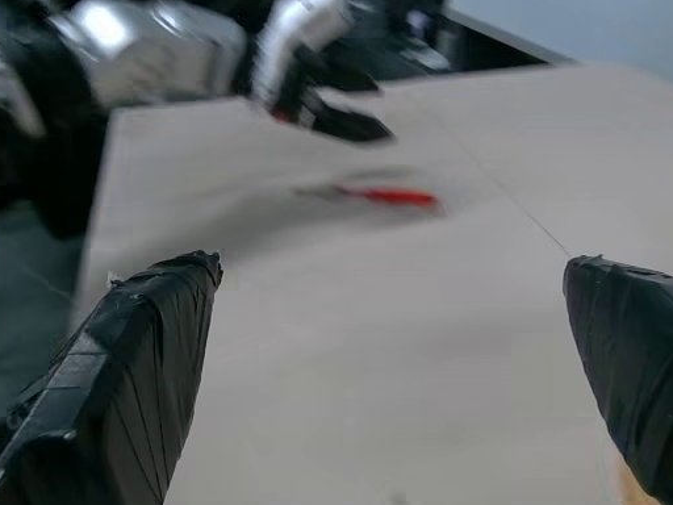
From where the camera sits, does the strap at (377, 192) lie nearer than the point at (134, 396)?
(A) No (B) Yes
(A)
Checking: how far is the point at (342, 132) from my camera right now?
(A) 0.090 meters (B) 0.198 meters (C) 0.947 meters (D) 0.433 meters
(D)
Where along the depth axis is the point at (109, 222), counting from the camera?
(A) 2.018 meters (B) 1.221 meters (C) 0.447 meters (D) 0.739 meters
(C)
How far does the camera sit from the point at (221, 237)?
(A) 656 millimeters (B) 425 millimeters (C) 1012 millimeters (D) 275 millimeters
(B)
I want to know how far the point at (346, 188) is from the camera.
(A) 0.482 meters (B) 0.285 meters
(A)
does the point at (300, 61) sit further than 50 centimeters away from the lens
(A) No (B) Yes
(A)
